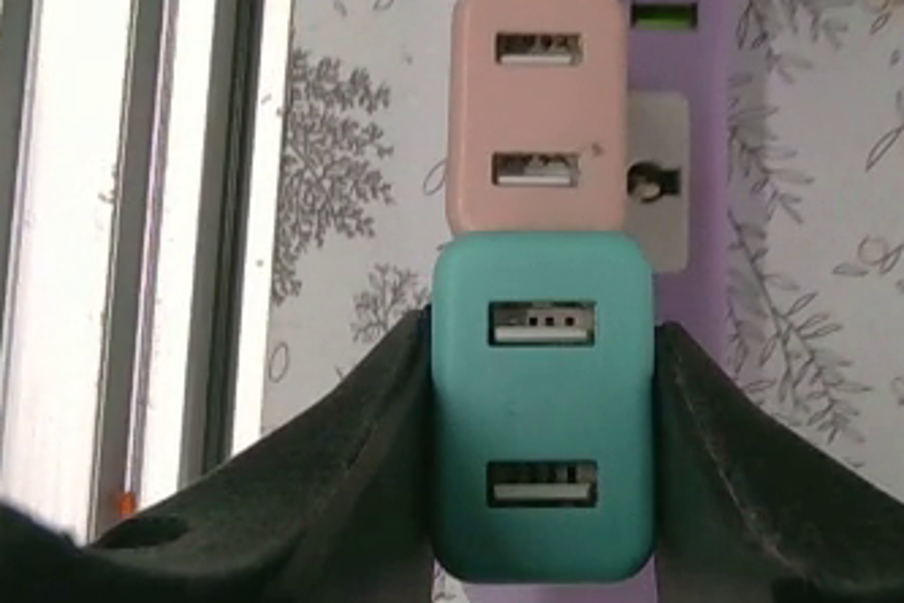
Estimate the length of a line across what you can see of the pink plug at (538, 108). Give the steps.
Physical size ~ 2.5 cm
Opposite edges: (450, 107), (626, 110)
Size in pixels = sqrt((626 - 450)**2 + (110 - 107)**2) = 176 px
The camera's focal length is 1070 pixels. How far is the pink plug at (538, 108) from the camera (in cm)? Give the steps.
Distance = focal length * physical size / size in pixels = 1070 * 2.5 / 176 = 15.2 cm
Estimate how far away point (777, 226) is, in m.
0.228
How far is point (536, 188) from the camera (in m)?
0.152
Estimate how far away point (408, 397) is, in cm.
11.2
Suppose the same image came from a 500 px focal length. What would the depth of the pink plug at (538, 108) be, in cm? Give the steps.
Distance = focal length * physical size / size in pixels = 500 * 2.5 / 176 = 7.1 cm
